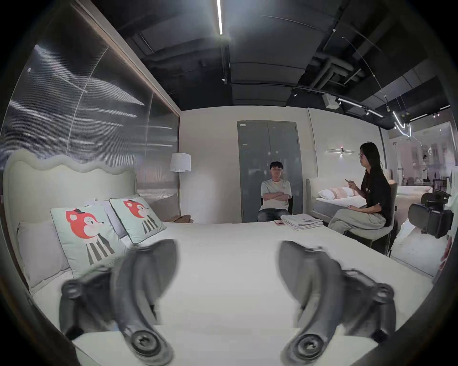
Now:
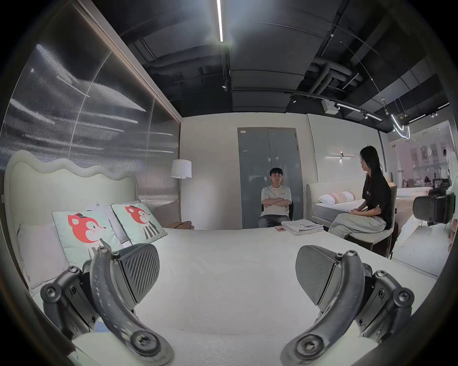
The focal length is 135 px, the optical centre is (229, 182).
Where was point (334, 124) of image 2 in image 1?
[335, 119]
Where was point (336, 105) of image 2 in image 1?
[337, 100]
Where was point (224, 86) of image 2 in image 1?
[224, 79]
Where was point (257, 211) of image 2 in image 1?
[257, 205]
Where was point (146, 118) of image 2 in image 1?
[145, 111]
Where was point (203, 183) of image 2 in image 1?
[202, 177]
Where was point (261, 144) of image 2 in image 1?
[261, 138]
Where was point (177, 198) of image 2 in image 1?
[176, 192]
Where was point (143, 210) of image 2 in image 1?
[142, 204]
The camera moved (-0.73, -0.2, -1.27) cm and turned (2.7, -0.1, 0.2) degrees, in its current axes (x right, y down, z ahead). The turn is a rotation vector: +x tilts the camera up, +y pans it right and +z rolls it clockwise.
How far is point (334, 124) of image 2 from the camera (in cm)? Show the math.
Match in image 1: (335, 119)
Lens distortion: too large to triangulate
Depth by eye ≈ 283.5 cm
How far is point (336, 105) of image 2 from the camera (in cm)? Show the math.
Match in image 1: (337, 100)
Lens distortion: too large to triangulate
Depth by eye ≈ 201.5 cm
